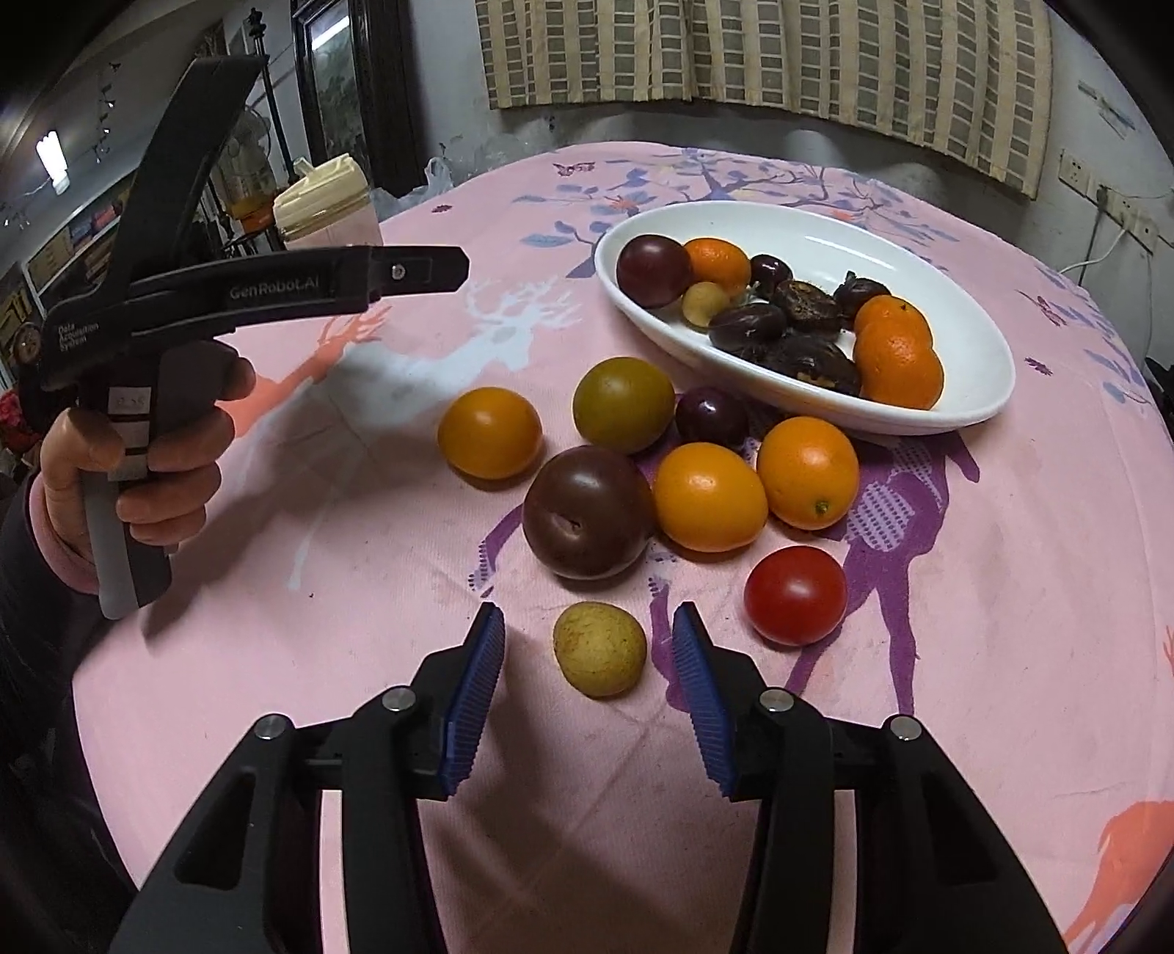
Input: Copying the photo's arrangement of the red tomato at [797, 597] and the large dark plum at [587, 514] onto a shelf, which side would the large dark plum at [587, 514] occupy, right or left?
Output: left
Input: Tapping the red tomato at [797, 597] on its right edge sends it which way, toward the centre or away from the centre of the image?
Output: toward the centre
